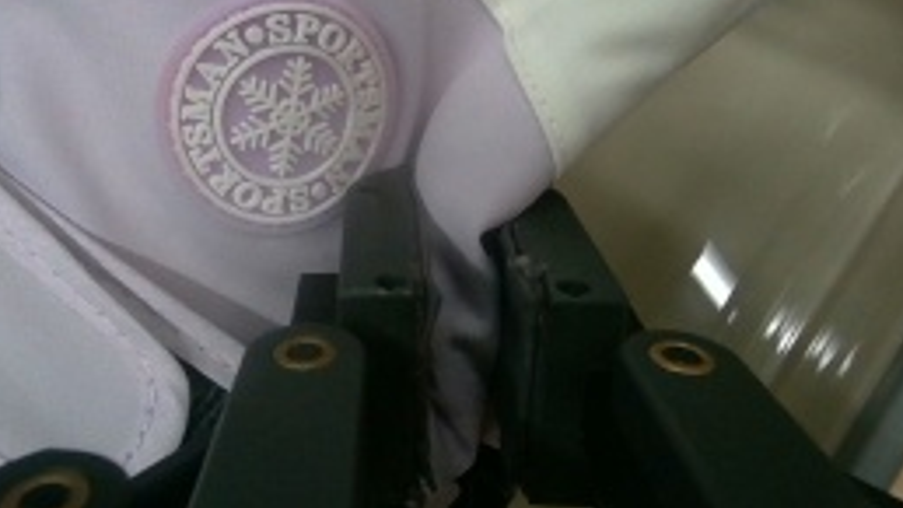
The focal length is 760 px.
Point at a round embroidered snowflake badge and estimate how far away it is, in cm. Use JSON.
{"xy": [281, 110], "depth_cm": 8.7}
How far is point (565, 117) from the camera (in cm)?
8.9
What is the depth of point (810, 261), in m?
0.182
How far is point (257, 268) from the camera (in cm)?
9.3
